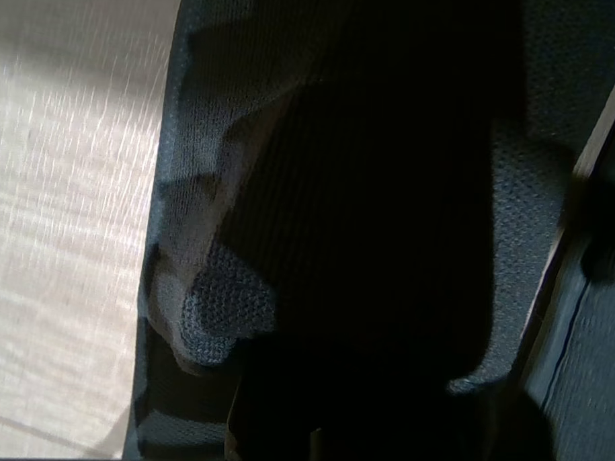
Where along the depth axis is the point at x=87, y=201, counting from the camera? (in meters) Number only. 0.121
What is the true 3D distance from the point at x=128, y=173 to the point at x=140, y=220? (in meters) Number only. 0.014
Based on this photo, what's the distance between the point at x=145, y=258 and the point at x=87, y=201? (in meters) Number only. 0.023
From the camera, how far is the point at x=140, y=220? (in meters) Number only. 0.122
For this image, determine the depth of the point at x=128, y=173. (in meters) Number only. 0.119
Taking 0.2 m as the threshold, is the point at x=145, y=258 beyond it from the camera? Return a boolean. False
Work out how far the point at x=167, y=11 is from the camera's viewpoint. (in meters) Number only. 0.111
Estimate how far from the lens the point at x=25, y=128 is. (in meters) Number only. 0.117
